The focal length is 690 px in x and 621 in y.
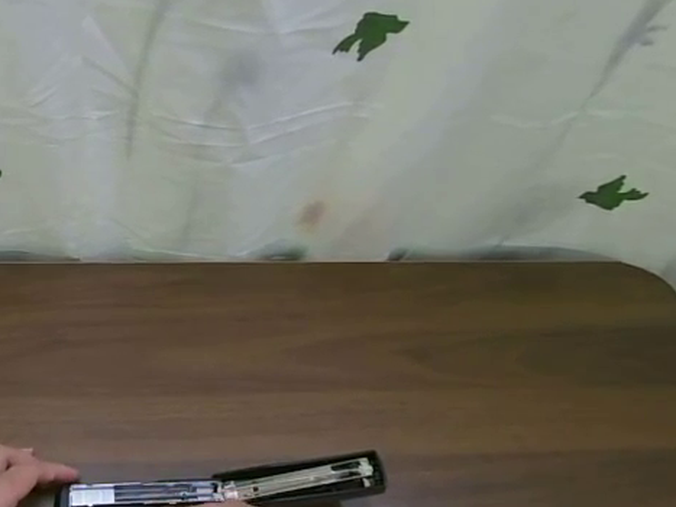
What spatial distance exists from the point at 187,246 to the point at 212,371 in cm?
13.5

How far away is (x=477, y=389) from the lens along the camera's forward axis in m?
0.64

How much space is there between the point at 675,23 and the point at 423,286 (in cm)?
29.6

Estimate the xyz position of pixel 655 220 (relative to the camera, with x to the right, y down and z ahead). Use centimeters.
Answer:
(28.4, -3.5, 76.4)

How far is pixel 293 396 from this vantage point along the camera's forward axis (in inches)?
22.82

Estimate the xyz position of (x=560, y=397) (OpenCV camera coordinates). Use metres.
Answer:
(0.177, 0.134, 0.659)

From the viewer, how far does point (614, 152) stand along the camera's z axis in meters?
0.70

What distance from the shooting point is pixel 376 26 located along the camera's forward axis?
52.8 cm

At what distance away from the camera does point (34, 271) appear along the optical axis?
0.58m

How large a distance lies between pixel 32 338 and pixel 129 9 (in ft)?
0.99

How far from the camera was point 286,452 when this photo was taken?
1.771ft

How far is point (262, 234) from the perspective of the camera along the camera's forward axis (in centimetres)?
65.5

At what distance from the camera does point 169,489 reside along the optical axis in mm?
470

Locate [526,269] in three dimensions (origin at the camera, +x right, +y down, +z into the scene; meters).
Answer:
(0.177, 0.018, 0.771)

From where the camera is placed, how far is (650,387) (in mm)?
693
